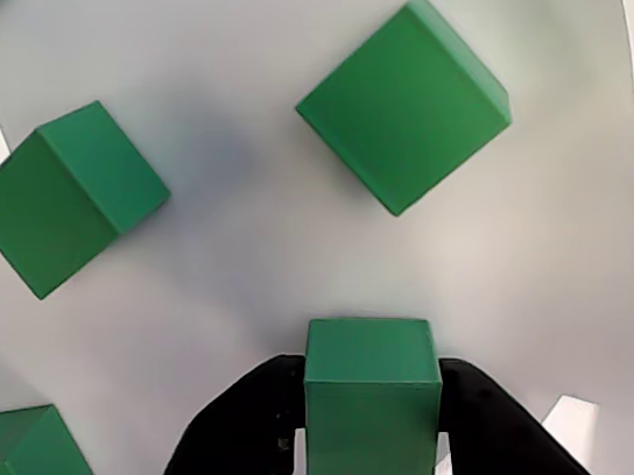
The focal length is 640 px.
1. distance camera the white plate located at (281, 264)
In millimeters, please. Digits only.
111
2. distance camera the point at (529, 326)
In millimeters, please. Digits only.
102
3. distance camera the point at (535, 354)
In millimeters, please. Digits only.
103
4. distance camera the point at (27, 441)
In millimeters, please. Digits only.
117
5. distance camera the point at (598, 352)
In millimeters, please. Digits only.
99
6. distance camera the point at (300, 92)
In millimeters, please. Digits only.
100
